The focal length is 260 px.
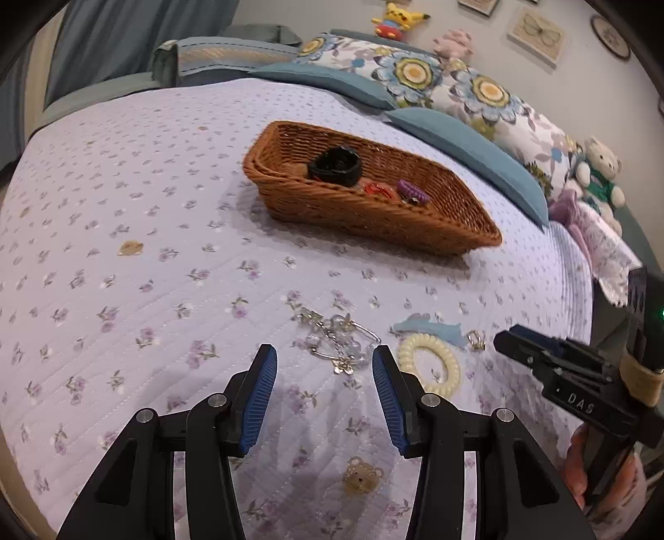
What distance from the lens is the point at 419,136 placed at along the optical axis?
26.57 inches

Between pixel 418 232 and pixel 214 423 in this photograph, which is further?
pixel 418 232

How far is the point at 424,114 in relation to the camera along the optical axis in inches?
26.09

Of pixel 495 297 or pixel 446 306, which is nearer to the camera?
pixel 446 306

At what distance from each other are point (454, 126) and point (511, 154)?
0.257 meters

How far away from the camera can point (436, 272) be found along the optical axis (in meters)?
0.259

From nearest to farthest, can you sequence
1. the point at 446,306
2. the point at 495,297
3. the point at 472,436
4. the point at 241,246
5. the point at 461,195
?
the point at 472,436, the point at 241,246, the point at 446,306, the point at 495,297, the point at 461,195

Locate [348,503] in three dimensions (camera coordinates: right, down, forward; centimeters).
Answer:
(1.1, 11.4, 9.8)

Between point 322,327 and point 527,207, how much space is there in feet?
2.518

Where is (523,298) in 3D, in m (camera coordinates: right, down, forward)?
(0.274, 0.019, 0.281)

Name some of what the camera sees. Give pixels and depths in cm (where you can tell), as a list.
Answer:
- cream spiral hair tie [429,363]
- pale blue hair clip [432,327]: 19.7 cm

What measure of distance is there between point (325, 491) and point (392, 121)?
897mm

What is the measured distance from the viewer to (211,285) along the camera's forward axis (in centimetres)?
16.5

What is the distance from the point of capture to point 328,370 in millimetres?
152

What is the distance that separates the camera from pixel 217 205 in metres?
0.226

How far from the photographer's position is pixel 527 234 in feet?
1.641

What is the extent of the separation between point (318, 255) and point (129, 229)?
17.2 centimetres

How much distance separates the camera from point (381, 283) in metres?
0.223
